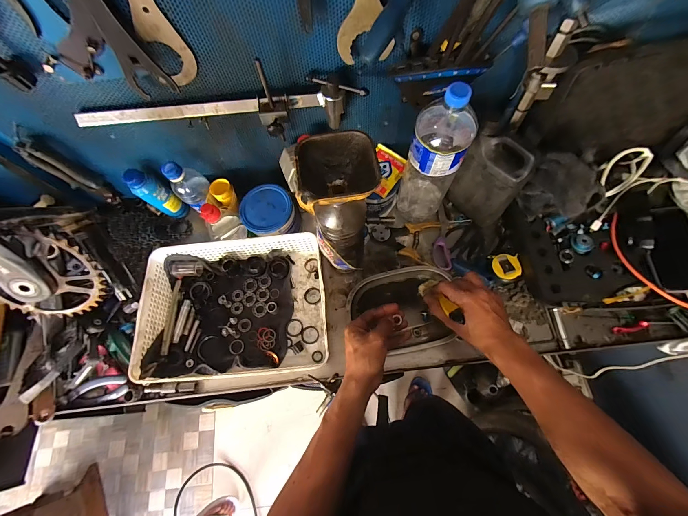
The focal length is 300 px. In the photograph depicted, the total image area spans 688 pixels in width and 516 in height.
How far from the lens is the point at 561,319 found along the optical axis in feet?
1.801

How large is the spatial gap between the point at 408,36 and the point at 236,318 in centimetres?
55.0

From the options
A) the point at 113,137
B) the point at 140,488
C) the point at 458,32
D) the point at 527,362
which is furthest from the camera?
the point at 140,488

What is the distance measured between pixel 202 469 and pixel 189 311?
3.450 ft

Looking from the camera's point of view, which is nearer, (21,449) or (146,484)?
(21,449)

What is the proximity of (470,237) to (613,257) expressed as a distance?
23.9cm

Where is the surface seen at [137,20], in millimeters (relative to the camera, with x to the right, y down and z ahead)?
(-241, -277, 346)

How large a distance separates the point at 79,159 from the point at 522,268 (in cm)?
84.7

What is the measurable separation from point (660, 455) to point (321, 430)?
0.940 meters

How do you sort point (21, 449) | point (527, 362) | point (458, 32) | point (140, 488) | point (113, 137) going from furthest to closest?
point (140, 488)
point (21, 449)
point (113, 137)
point (527, 362)
point (458, 32)

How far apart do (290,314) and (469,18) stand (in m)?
0.522

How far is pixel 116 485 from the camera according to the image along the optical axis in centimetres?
124.8

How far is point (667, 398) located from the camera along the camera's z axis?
2.357ft

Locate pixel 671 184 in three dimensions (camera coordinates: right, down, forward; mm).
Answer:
(609, -137, 551)

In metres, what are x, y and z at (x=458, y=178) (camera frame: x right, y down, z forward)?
(0.229, -0.160, 0.593)

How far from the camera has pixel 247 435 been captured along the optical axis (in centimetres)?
127.0

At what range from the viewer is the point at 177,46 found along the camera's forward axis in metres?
0.378

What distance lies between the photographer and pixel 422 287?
0.587m

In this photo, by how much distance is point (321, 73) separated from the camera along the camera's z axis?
1.450ft

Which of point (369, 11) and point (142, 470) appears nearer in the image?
point (369, 11)

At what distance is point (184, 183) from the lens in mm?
567

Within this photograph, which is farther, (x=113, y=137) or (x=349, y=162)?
(x=113, y=137)

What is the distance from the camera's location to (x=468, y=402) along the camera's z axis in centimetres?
121.3
